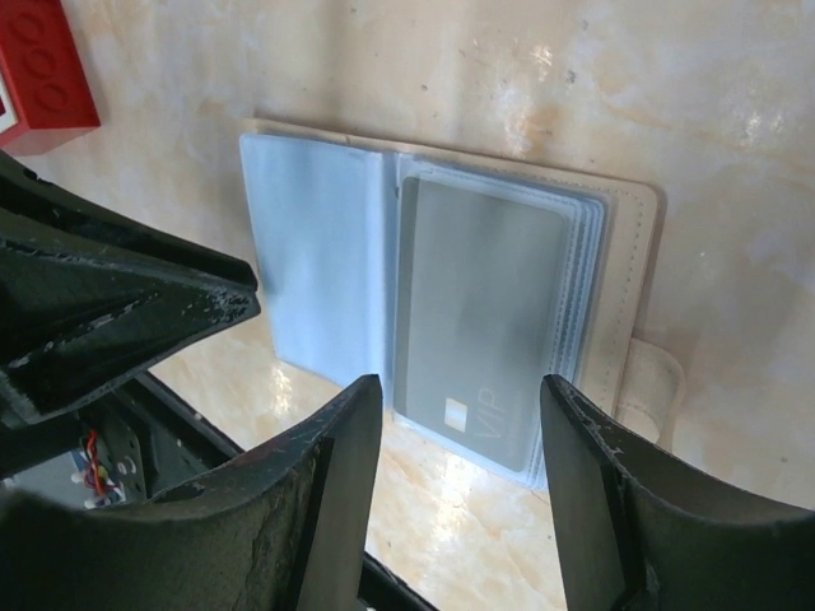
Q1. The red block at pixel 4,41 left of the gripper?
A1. Yes.

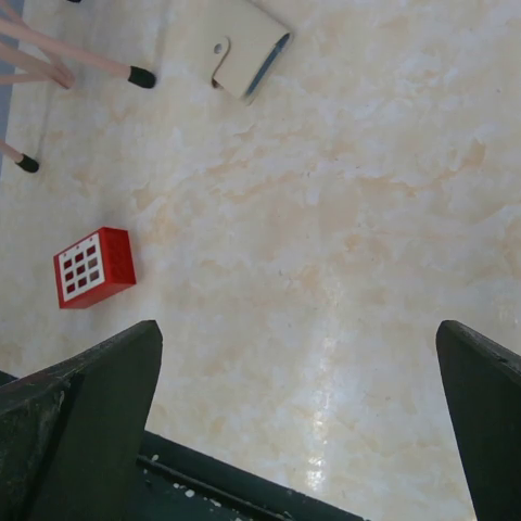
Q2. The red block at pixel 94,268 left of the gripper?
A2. Yes.

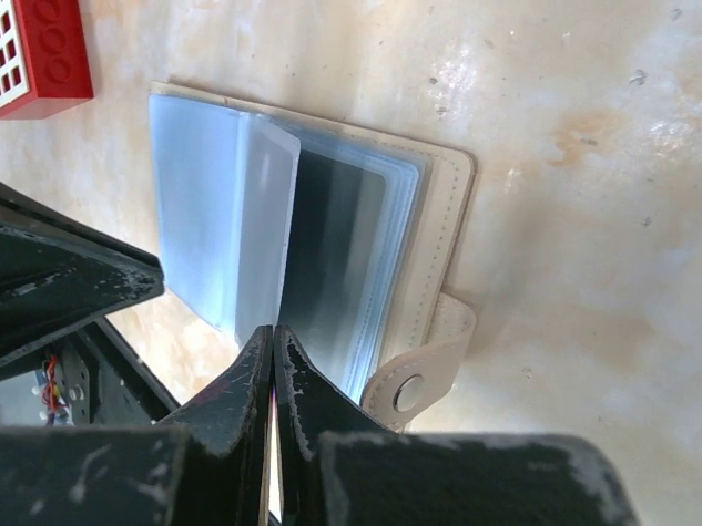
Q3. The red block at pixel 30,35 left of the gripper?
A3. Yes.

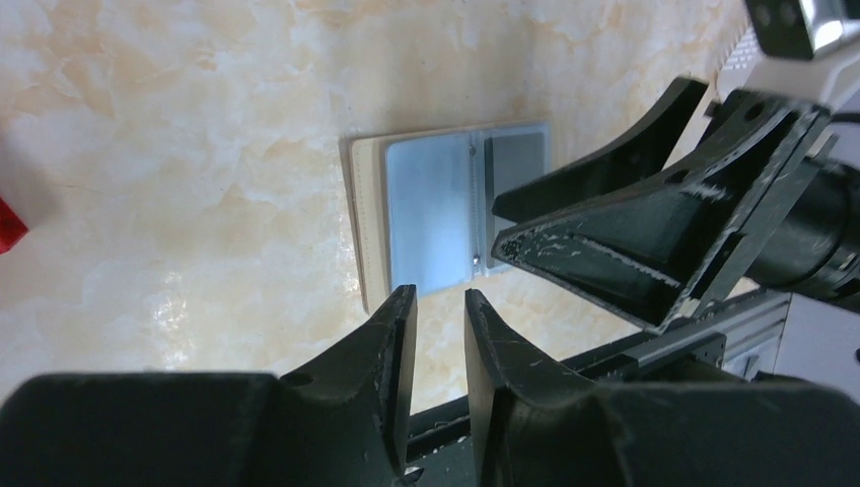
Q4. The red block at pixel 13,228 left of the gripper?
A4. Yes.

